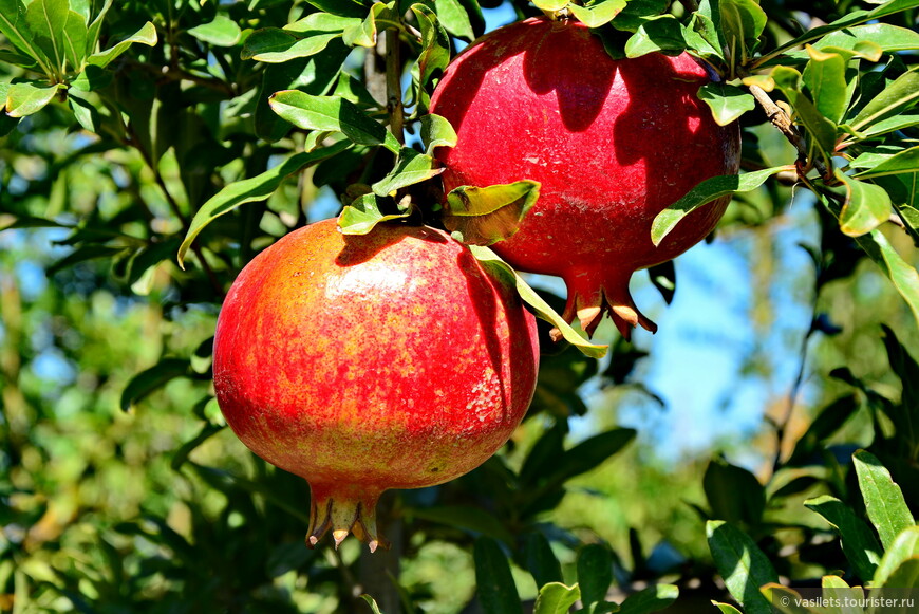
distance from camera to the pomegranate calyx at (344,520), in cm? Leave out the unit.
41.6
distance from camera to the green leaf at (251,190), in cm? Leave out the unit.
43.4
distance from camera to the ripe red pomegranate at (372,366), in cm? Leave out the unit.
38.0
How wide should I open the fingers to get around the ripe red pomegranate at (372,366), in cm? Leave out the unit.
8.9
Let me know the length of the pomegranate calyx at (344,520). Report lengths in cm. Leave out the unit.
2.5
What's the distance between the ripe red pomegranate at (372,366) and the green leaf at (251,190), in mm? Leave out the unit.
85
